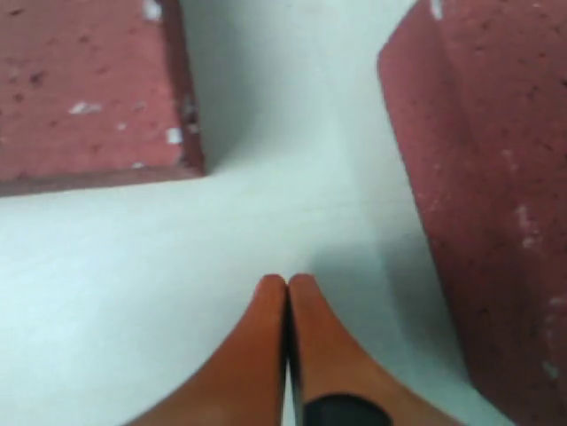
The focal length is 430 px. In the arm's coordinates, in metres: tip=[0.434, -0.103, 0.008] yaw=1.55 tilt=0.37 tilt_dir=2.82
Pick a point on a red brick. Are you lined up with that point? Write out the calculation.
Red brick: at (75, 57)
Going straight down, the gripper lands at: (279, 292)
Gap right in the picture ≈ -0.047 m
Gap up in the picture ≈ 0.059 m
Picture right, in the arm's axes = (cos(yaw), sin(yaw)) = (cos(1.55), sin(1.55)) = (0.021, 1.000)
Picture up, in the arm's axes = (-sin(yaw), cos(yaw)) = (-1.000, 0.021)
Move = gap right * picture right + gap up * picture up = -0.047 * (0.021, 1.000) + 0.059 * (-1.000, 0.021) = (-0.060, -0.046) m
Goal = tip + move = (0.434, -0.103) + (-0.060, -0.046) = (0.374, -0.149) m
Distance to move = sqrt((-0.060)^2 + (-0.046)^2) = 0.076 m
Lined up (within 0.02 m)? 0.076 >= 0.02, so no
